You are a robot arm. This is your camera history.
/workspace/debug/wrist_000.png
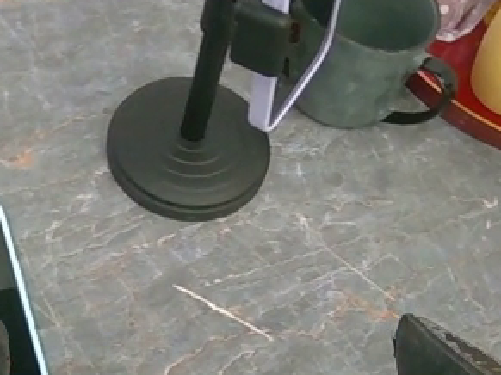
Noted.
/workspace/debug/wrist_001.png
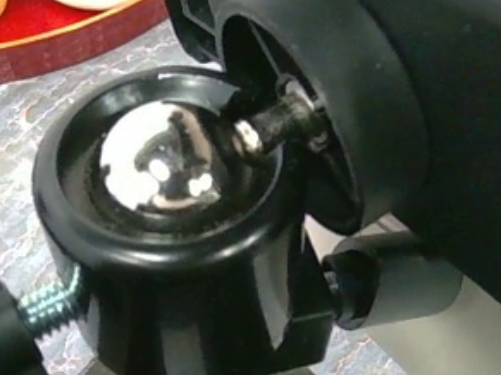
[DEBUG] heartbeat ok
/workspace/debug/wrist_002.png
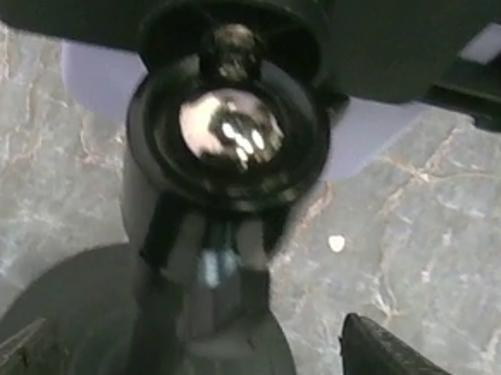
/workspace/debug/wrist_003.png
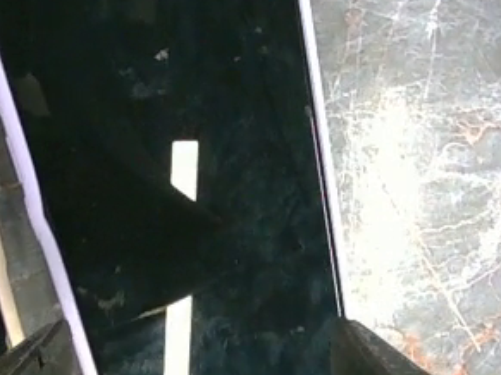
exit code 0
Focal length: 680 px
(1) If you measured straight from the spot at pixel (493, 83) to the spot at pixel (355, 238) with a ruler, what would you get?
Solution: 6.2 cm
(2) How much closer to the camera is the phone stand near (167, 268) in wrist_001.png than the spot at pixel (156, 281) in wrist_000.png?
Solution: 34.7 cm
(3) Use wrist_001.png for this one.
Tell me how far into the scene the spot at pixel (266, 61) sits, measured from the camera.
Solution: 8.6 cm
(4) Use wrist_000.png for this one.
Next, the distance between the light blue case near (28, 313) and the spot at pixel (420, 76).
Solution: 33.0 cm
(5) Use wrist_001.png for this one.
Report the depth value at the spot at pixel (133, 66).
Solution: 33.4 cm
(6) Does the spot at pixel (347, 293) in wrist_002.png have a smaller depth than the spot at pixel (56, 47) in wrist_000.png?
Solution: yes
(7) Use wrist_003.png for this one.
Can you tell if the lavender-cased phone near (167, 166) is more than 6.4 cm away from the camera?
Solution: yes
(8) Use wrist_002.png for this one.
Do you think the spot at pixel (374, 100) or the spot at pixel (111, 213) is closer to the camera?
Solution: the spot at pixel (374, 100)
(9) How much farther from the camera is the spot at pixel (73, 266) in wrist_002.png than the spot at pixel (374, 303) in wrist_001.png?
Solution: 15.0 cm
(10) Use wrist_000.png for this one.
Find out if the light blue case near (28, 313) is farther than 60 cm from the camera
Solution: no
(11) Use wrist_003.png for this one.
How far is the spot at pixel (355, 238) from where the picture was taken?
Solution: 19.9 cm
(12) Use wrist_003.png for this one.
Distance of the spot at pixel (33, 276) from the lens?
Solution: 16.3 cm
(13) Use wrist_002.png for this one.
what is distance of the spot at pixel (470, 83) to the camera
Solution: 11.5 cm
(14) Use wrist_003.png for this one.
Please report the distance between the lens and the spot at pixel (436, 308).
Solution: 21.8 cm
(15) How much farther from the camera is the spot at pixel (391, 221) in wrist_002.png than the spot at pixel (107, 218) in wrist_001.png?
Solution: 22.5 cm
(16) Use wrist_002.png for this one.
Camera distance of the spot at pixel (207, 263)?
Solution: 8.9 cm
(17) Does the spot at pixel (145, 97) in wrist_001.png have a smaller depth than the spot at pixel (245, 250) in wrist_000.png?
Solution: yes
